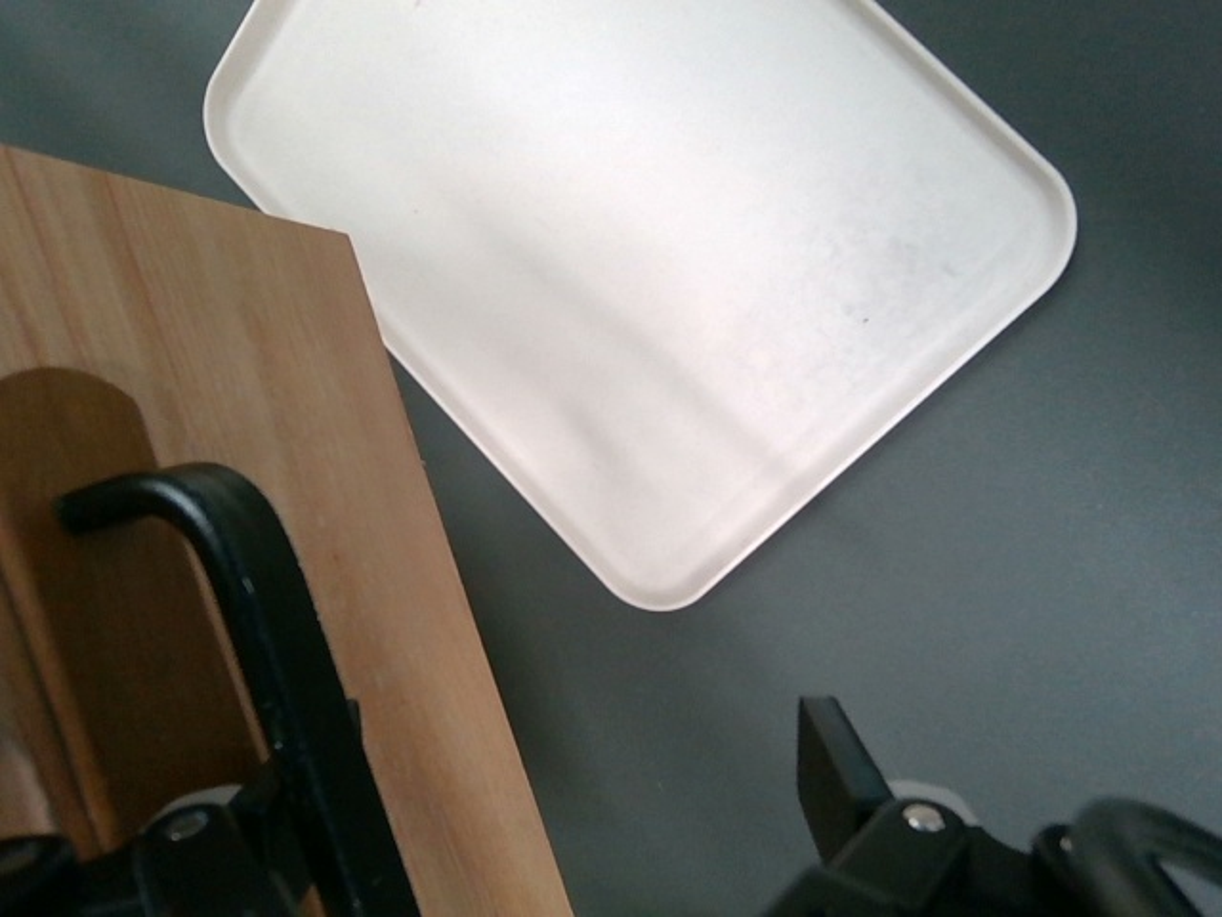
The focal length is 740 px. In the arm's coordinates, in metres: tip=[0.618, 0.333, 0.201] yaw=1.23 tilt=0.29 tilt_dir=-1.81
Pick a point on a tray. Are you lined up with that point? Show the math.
Tray: pixel (680, 243)
Going straight down, the gripper lands at: (730, 499)
Gap right in the image ~ -0.023 m
Gap up in the image ~ 0.122 m
Image right, in the arm's axes = (cos(yaw), sin(yaw)) = (cos(1.23), sin(1.23)) = (0.334, 0.942)
Image up, in the arm's axes = (-sin(yaw), cos(yaw)) = (-0.942, 0.334)
Move = gap right * image right + gap up * image up = -0.023 * (0.334, 0.942) + 0.122 * (-0.942, 0.334) = (-0.123, 0.019) m
Goal = tip + move = (0.618, 0.333) + (-0.123, 0.019) = (0.495, 0.352) m
Length of the move = sqrt((-0.123)**2 + 0.019**2) = 0.124 m
Lined up (within 0.02 m)? 0.124 >= 0.02, so no
